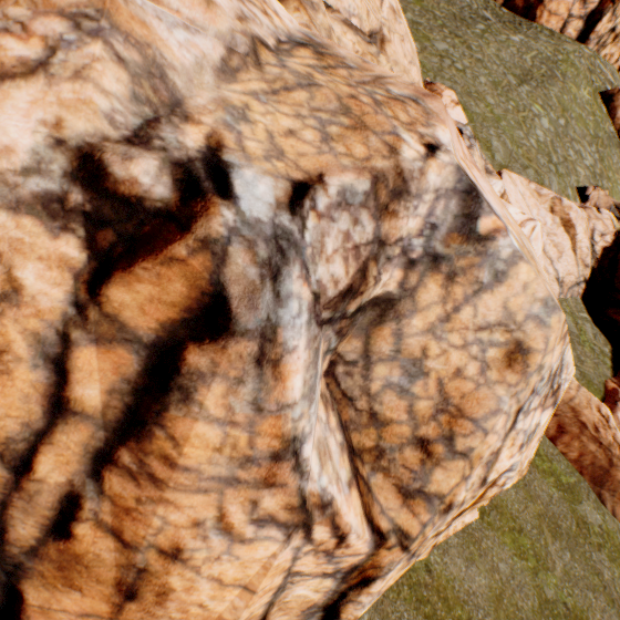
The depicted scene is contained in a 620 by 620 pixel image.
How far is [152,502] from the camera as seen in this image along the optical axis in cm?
366

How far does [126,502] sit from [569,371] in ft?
22.8

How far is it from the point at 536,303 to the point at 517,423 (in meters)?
1.79

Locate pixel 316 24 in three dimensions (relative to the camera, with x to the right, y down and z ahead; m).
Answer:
(0.18, -8.26, 9.90)

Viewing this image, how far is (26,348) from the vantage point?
3299 millimetres

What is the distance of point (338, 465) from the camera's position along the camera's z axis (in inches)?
179

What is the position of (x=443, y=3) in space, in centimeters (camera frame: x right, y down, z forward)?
(1036, -2376, 2632)

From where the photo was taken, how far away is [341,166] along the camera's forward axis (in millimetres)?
3718

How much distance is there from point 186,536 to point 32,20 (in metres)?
5.11

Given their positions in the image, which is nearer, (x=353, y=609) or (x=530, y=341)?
(x=530, y=341)

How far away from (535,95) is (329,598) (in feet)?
103

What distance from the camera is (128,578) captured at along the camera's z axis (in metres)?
3.99

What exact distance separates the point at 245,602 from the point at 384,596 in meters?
5.10

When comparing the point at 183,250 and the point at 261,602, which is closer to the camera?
the point at 183,250

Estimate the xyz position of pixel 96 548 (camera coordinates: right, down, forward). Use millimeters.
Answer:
(-2258, 2522, 3904)

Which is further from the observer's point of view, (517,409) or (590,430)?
(590,430)

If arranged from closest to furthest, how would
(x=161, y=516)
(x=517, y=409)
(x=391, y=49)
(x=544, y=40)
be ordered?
(x=161, y=516) < (x=517, y=409) < (x=391, y=49) < (x=544, y=40)

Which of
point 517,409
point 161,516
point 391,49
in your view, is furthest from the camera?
point 391,49

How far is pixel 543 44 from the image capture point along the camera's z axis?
28.2 meters

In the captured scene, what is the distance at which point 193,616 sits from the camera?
4.42 meters

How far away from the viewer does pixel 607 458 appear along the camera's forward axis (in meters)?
12.0

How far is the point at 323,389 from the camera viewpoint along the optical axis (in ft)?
15.7

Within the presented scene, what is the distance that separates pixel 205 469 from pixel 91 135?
321 cm
